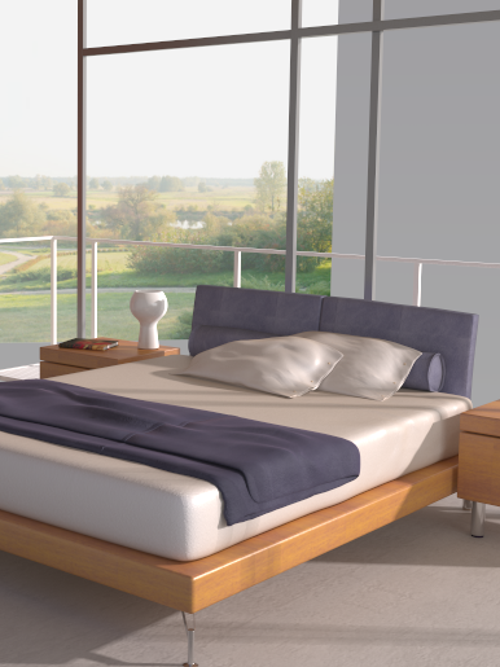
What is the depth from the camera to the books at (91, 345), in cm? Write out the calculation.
Edge pixels: (57, 343), (118, 343)
Actual span across the line of sight ≈ 36.9 cm
Span in the image = 118 - 57 = 61 px
Focal length ≈ 1150 px
Distance from the camera = focal length × actual span / span in the image = 1150 × 36.9 / 61 = 695.7 cm
